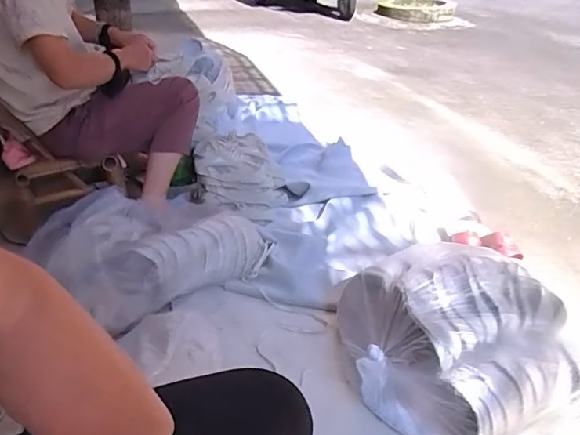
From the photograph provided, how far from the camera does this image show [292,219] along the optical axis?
151.4 cm

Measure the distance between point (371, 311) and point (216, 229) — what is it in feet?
1.35

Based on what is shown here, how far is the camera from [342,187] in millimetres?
1677

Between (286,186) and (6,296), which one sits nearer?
(6,296)

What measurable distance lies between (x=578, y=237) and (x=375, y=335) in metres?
1.04

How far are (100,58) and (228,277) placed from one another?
24.06 inches

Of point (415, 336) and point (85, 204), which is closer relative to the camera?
point (415, 336)

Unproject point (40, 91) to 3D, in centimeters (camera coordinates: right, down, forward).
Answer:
(-60.0, -30.3, 113.7)

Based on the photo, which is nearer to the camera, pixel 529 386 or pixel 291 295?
pixel 529 386

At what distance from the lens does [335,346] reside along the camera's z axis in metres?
1.05

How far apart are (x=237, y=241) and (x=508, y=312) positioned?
0.60 metres

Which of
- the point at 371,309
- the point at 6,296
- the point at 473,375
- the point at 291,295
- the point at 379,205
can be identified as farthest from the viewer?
the point at 379,205

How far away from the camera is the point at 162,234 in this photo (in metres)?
1.12

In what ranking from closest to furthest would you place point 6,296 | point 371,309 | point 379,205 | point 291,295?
point 6,296 < point 371,309 < point 291,295 < point 379,205

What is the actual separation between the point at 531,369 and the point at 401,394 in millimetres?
225

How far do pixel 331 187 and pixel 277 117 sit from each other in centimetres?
74.4

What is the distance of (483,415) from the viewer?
80.5 cm

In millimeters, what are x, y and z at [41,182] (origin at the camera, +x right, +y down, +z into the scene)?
(-698, -99, 1320)

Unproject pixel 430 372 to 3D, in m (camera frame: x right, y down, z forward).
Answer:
(0.241, 0.268, 0.840)

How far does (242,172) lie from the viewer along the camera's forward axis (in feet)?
4.63

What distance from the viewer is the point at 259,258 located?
123.1 cm

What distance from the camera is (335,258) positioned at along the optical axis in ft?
4.40

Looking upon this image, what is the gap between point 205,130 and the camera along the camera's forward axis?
4.826ft
